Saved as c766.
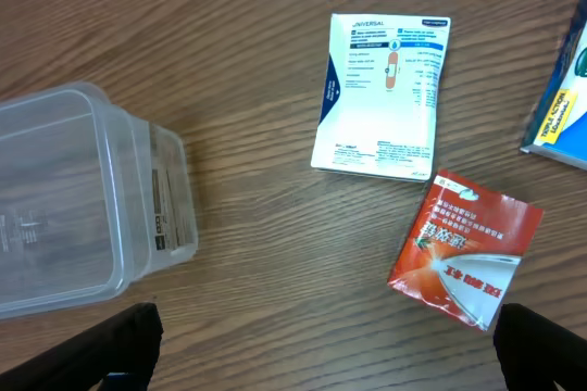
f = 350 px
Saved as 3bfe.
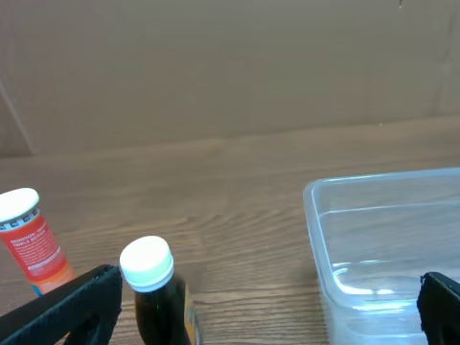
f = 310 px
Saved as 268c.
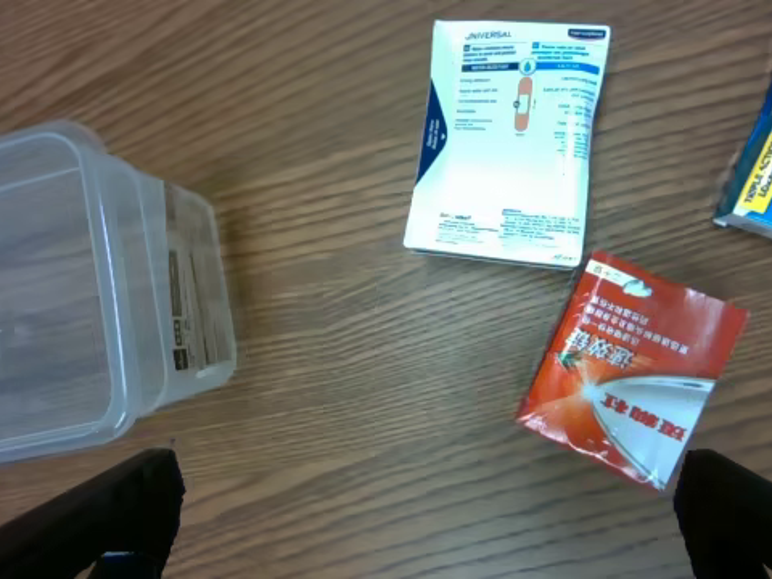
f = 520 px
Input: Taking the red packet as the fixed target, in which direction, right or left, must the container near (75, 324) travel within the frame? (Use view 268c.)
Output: right
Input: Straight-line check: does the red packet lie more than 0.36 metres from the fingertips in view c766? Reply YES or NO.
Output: NO
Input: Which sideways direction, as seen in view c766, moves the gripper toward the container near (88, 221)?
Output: left
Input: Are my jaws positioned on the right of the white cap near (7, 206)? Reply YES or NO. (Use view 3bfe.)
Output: YES
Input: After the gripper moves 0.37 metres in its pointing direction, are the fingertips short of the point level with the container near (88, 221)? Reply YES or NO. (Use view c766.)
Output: NO
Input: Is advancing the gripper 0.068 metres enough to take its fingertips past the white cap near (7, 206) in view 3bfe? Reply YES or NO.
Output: NO
